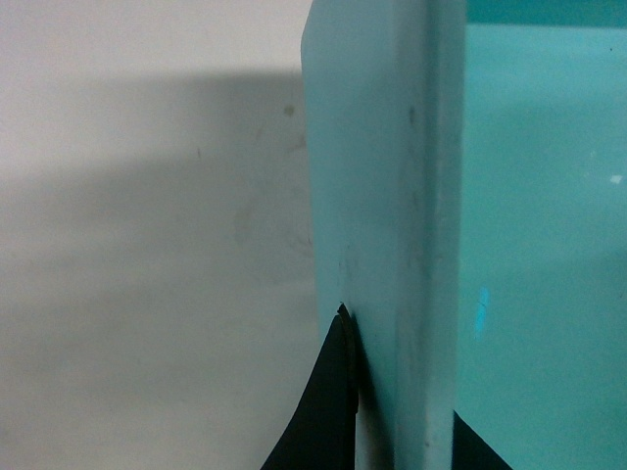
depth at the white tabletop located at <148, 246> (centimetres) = 20.7
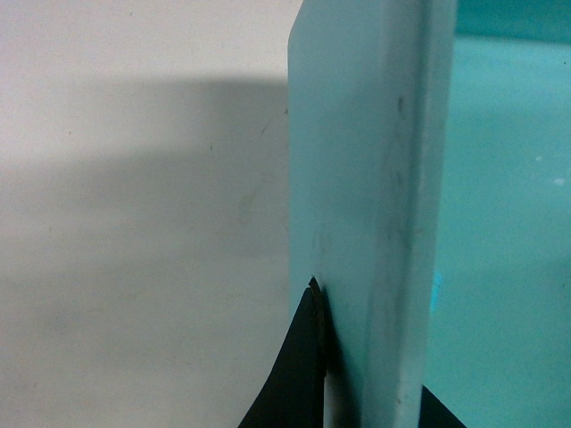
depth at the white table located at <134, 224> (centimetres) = 21.1
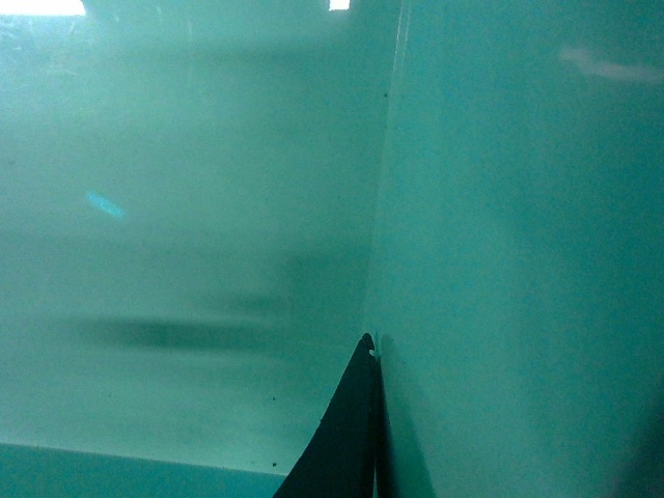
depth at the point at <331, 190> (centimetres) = 12.7
